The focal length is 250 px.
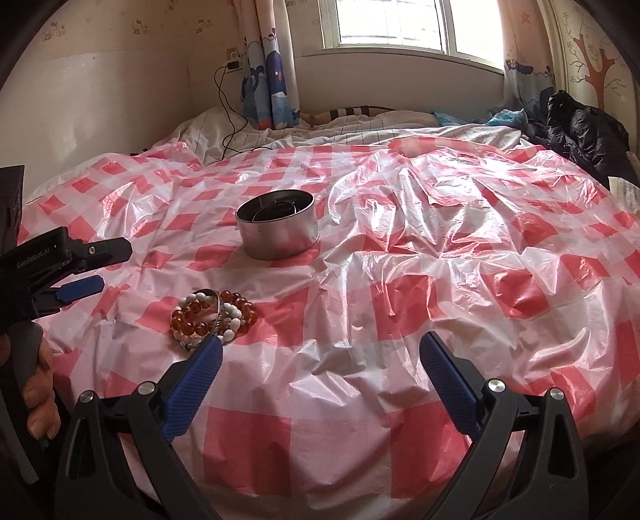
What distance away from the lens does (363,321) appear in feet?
0.563

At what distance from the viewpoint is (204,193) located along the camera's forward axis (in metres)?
0.473

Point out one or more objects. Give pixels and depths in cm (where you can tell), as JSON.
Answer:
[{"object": "curtain", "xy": [268, 80], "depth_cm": 79.6}, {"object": "charger cable", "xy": [233, 119]}, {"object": "black jacket", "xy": [584, 132]}]

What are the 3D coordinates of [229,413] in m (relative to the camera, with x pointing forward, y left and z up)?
(0.123, 0.055, -0.088)

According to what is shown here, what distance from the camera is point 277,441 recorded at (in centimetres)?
11.0

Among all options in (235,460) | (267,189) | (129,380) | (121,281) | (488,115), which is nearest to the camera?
(235,460)

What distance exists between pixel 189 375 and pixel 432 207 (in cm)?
34.5

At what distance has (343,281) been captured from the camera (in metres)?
0.207

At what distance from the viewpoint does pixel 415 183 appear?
1.255 feet

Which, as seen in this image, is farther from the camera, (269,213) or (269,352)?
(269,213)

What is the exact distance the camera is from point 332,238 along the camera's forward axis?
274 millimetres

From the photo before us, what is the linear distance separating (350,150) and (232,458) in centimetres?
71.4

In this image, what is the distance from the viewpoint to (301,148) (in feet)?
2.347

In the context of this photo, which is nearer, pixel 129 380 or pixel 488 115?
pixel 129 380

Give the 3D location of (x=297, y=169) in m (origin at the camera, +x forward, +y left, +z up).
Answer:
(0.564, 0.058, 0.242)

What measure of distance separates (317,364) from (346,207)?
238mm

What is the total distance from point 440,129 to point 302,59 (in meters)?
0.743

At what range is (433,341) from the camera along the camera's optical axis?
3.75 inches
